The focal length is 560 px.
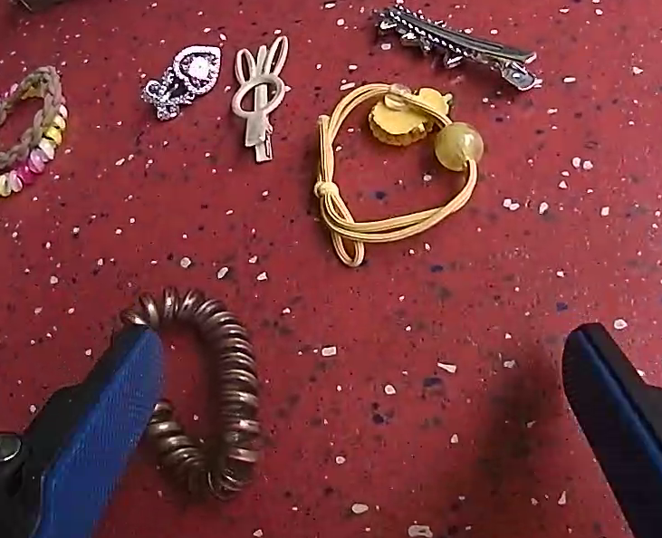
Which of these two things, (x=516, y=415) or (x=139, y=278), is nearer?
(x=516, y=415)

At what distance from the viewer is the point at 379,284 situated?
0.491 feet

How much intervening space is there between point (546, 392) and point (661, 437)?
52 millimetres

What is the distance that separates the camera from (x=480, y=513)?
0.120 meters

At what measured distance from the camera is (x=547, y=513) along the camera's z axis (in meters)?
0.115

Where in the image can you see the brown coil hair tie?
[203, 393]

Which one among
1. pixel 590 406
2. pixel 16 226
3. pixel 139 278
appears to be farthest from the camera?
pixel 16 226

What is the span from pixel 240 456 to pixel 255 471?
11 millimetres

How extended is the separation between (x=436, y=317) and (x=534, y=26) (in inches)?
4.14

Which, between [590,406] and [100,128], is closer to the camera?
[590,406]

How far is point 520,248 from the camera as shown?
14.1cm

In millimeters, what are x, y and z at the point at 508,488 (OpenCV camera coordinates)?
(41, 53, 120)

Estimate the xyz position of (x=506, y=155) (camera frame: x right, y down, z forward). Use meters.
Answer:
(0.050, -0.032, 0.152)

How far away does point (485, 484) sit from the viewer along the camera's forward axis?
0.122 m

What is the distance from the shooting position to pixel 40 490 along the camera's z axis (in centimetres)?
6.9

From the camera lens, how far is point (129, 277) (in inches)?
6.92

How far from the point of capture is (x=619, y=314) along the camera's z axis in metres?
0.126

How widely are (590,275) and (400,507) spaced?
75mm
